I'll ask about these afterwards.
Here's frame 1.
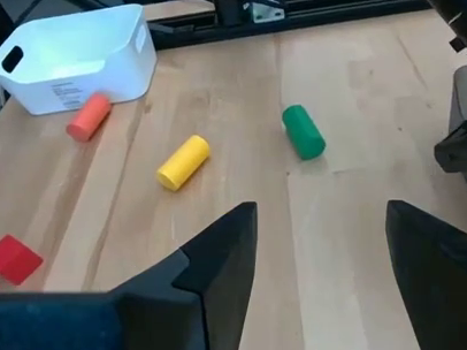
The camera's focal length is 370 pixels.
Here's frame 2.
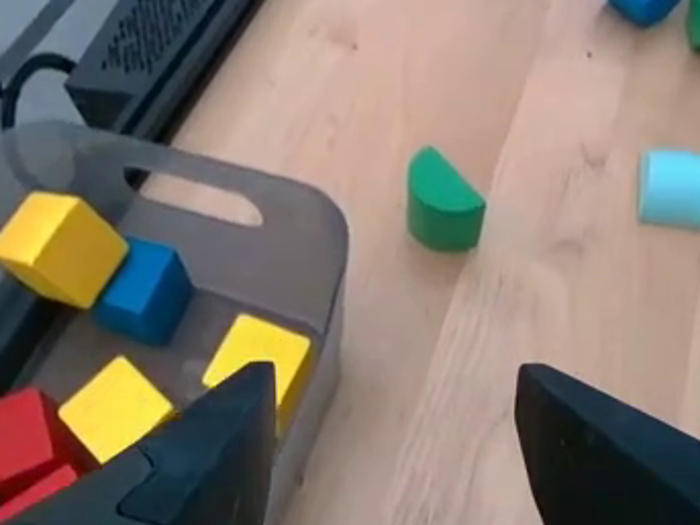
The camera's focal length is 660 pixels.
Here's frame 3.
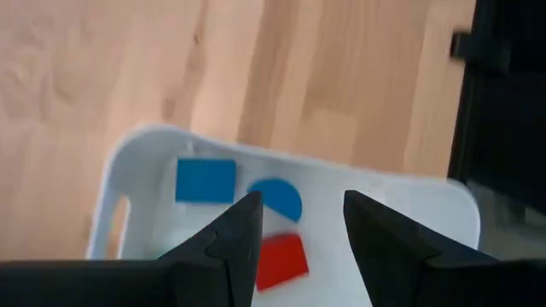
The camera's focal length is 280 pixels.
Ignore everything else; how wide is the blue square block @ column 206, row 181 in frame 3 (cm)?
4.0 cm
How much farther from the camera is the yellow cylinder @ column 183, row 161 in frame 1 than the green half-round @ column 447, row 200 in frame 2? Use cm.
13.0 cm
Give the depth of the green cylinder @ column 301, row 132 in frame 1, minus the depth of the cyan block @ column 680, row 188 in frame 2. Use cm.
12.3 cm
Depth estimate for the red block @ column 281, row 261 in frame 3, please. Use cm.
20.0 cm
